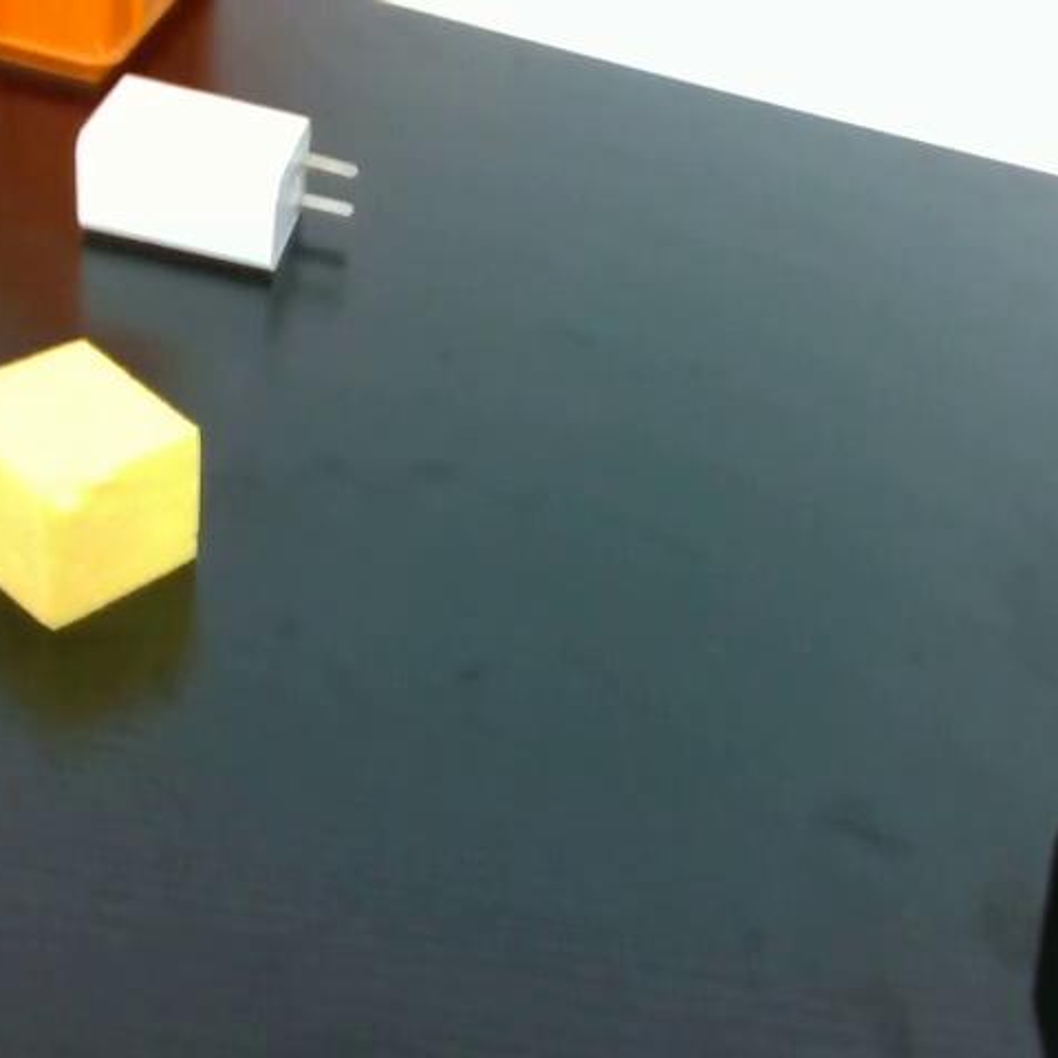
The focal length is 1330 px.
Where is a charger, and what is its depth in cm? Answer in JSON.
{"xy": [190, 170], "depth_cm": 35.2}
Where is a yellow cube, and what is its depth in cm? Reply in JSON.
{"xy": [62, 463], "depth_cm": 24.8}
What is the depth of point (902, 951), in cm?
25.3
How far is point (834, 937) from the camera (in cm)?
25.2
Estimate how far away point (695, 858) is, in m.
0.258
